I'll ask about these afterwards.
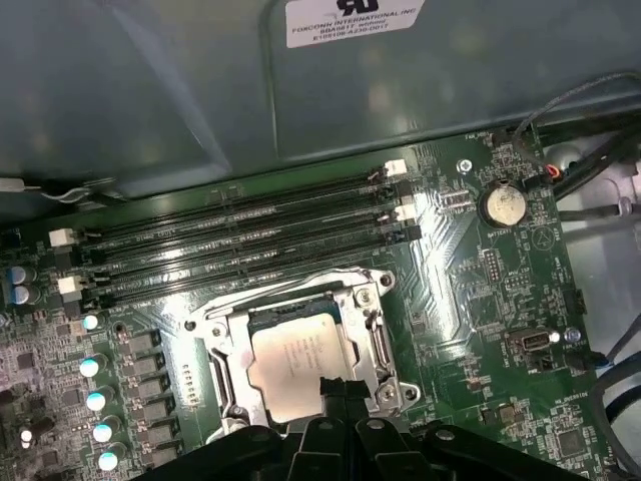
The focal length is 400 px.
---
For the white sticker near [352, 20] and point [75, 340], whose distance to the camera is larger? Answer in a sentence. Point [75, 340] is more distant.
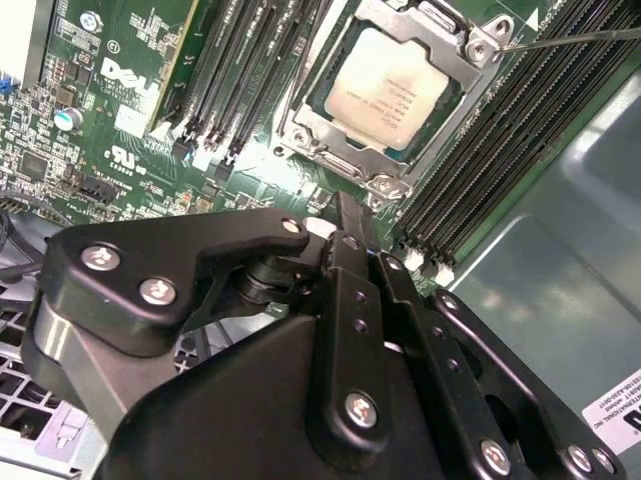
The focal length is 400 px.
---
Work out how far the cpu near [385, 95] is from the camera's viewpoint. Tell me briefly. 0.171 metres.
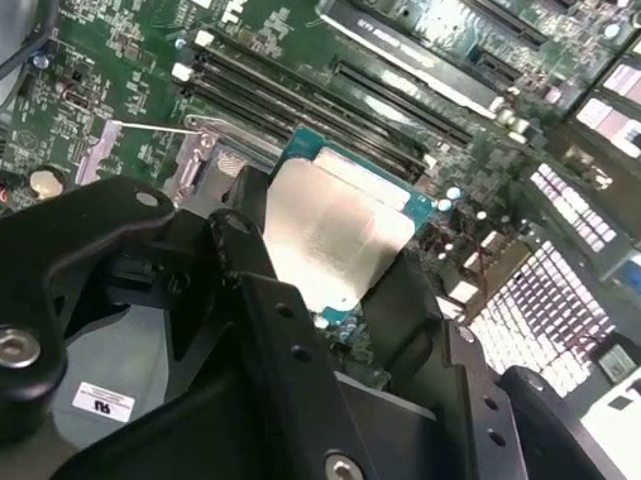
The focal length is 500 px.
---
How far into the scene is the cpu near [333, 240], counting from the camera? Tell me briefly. About 0.144 metres.
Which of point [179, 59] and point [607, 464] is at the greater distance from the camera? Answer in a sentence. Point [179, 59], it's more distant.
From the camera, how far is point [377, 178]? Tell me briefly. 0.139 metres.
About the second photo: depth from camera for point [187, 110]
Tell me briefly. Depth: 0.176 metres.
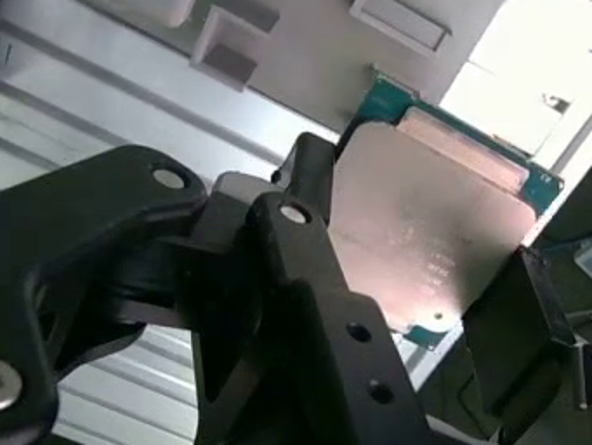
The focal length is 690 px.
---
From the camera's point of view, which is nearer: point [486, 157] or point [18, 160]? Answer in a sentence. The nearer one is point [486, 157].
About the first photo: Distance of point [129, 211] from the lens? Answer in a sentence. The camera is 0.186 metres from point [129, 211].
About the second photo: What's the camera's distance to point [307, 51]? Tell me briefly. About 0.168 metres from the camera.
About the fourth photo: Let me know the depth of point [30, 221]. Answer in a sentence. I'd say 0.085 metres.
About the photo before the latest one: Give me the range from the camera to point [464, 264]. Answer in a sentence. That's 0.335 metres.
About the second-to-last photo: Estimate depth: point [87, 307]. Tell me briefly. Approximately 0.094 metres.
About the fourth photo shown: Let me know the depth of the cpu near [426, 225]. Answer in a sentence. Its depth is about 0.141 metres.
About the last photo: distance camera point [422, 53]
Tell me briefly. Around 0.393 metres.
